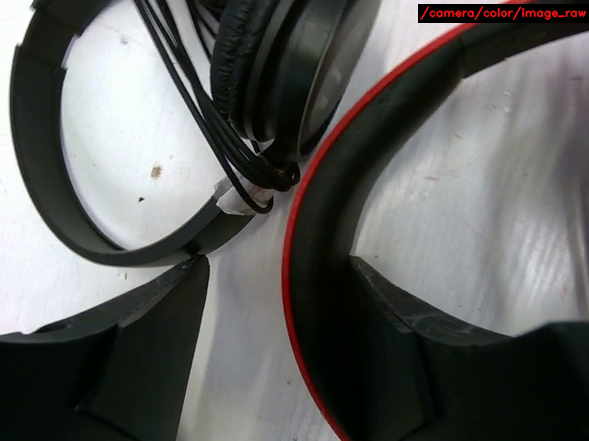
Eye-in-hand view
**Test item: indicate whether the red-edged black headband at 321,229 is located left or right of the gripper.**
right

